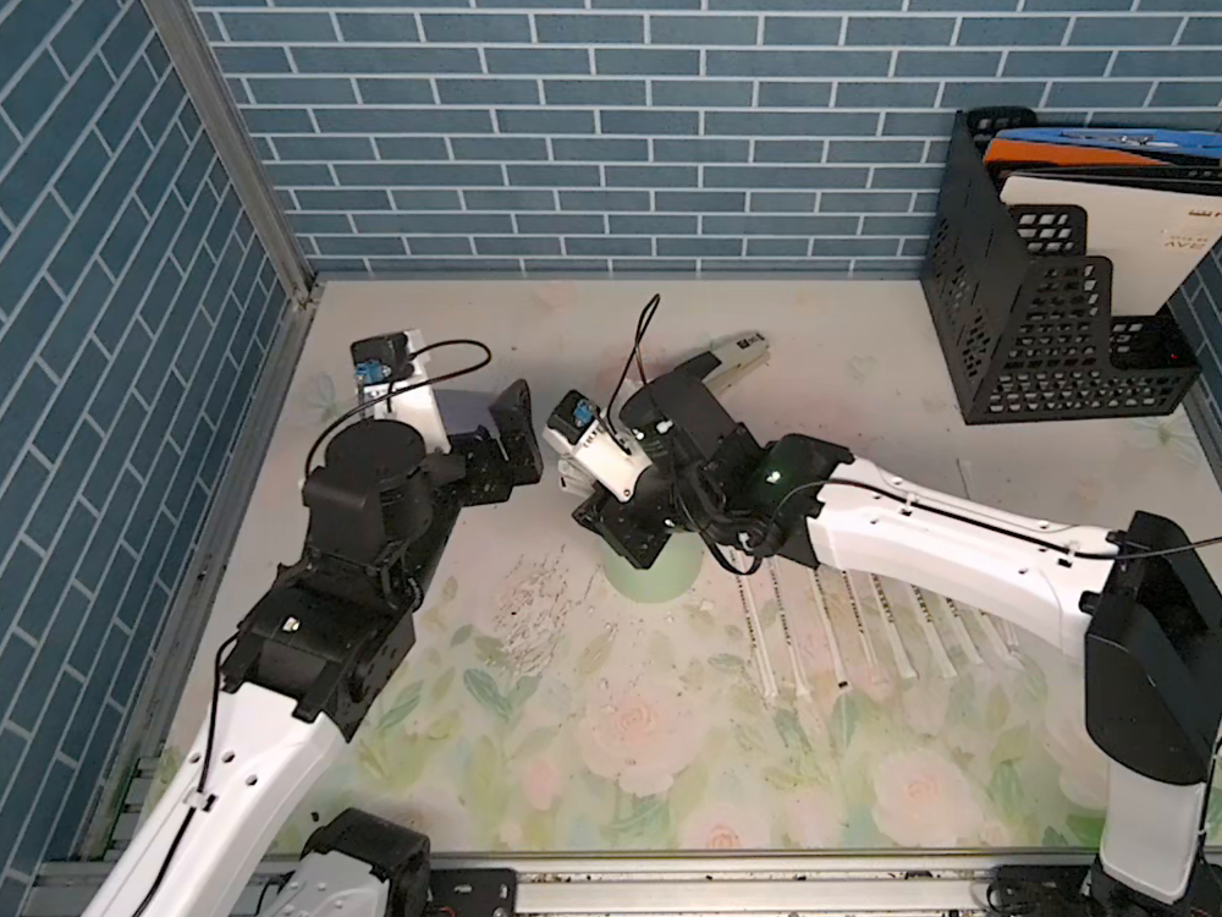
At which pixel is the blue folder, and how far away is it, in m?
(1160, 143), 0.965 m
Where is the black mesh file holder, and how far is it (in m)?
(1024, 324), 0.941 m
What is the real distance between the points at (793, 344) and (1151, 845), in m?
0.683
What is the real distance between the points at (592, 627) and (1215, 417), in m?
0.832
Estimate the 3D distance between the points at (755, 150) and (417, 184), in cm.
43.4
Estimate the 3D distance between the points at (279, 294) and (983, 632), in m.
1.002
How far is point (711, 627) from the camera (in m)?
0.921
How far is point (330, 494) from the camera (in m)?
0.507
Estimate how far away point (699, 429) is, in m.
0.631
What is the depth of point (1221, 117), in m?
1.082
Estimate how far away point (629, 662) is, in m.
0.898
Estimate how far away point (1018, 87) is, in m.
1.052
